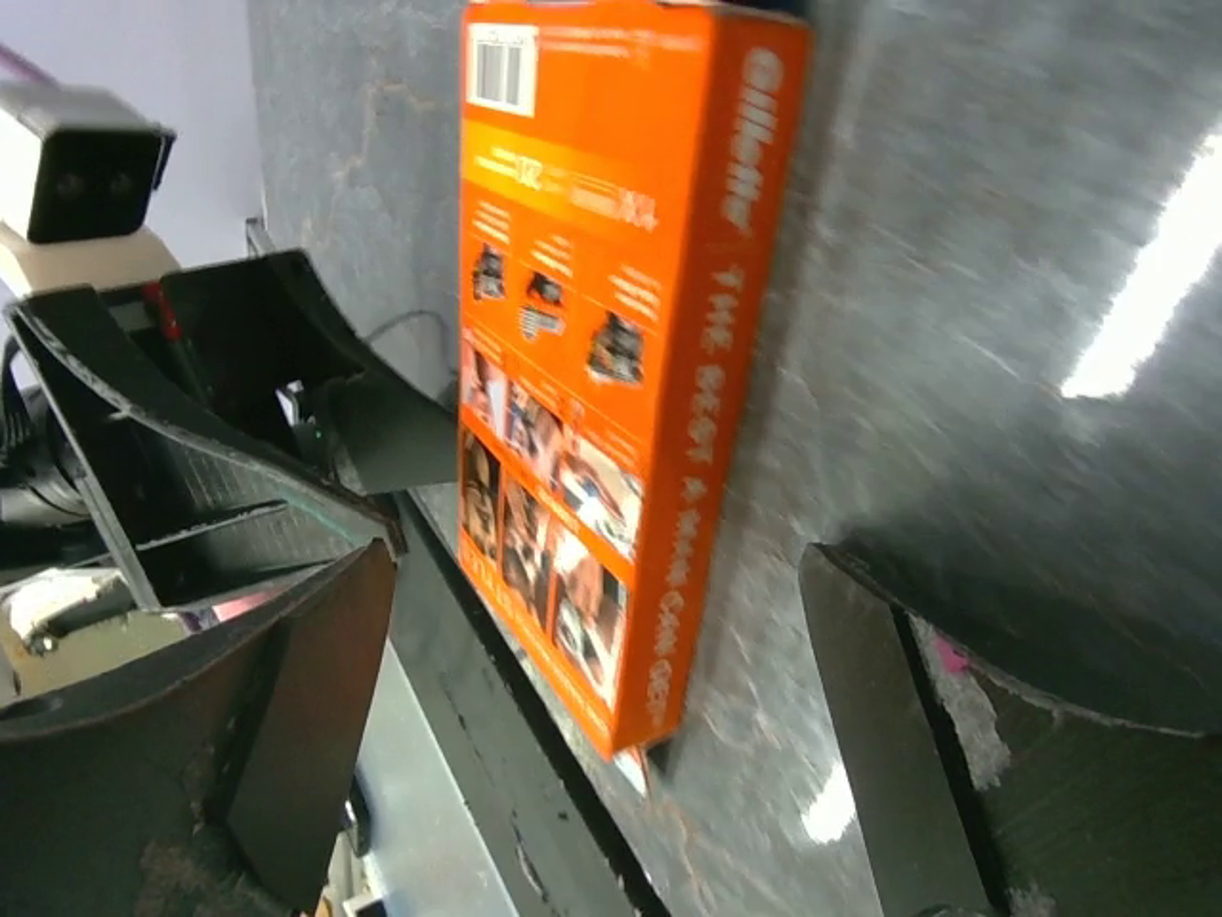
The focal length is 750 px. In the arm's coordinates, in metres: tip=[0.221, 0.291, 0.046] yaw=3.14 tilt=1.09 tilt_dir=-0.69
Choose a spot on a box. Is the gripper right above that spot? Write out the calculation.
Box: pixel (631, 125)
Spot straight below the gripper: (744, 524)
Offset right in the image ≈ -0.006 m
Offset up in the image ≈ 0.083 m
Image right, in the arm's axes = (cos(yaw), sin(yaw)) = (cos(3.14), sin(3.14)) = (-1.000, 0.002)
Image up, in the arm's axes = (-sin(yaw), cos(yaw)) = (-0.002, -1.000)
Move = offset right × image right + offset up × image up = -0.006 × (-1.000, 0.002) + 0.083 × (-0.002, -1.000) = (0.006, -0.083) m
New position = tip + move = (0.221, 0.291) + (0.006, -0.083) = (0.227, 0.208) m
Distance to move = √(0.006² + (-0.083)²) = 0.083 m
Lined up (within 0.02 m)? 0.083 ≥ 0.02, so no
